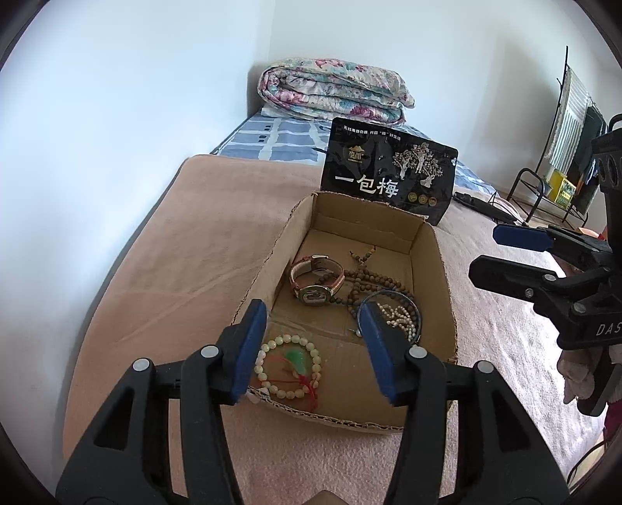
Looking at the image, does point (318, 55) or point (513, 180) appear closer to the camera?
point (318, 55)

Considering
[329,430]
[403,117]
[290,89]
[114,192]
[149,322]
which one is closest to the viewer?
[329,430]

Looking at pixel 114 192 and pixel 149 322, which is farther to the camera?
pixel 114 192

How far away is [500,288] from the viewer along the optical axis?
98mm

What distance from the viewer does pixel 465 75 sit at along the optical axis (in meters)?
1.141

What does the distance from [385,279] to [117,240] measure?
365 mm

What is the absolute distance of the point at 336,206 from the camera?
0.322 meters

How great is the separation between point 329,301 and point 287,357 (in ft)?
0.251

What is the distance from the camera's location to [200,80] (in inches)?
16.61

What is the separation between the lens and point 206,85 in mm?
457

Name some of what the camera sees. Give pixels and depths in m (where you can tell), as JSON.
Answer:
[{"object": "cardboard box", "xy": [446, 280], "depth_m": 0.213}, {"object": "wristwatch", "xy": [317, 280]}, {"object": "pale bead bracelet", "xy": [289, 366]}]

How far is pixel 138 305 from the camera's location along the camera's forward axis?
0.685ft

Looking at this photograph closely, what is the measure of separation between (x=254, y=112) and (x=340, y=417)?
1264mm

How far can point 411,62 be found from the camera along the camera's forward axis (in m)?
1.139

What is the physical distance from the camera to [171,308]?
216mm

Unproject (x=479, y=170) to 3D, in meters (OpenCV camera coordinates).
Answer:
(1.468, -0.656, 1.651)

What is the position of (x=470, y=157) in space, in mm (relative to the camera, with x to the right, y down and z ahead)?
(1323, -732, 1584)

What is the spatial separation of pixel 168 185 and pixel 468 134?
78.86 inches
